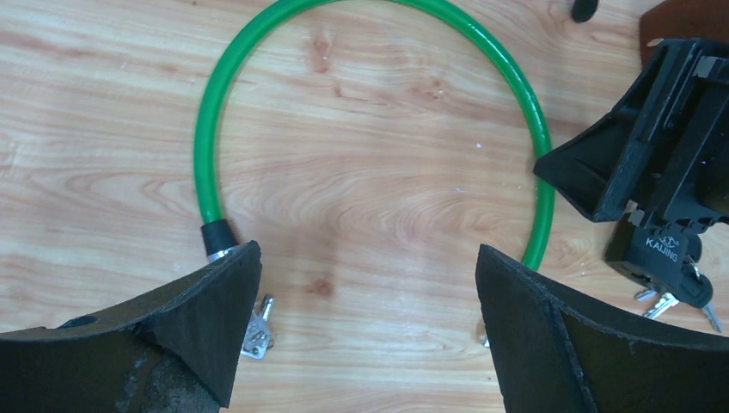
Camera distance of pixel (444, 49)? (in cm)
29.4
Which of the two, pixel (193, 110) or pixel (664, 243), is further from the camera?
pixel (664, 243)
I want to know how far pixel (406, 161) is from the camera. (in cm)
27.9
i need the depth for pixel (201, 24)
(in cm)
25.5
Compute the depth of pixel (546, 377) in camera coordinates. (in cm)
9.1
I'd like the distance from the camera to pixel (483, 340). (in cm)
28.1
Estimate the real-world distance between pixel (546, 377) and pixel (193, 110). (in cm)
25.2
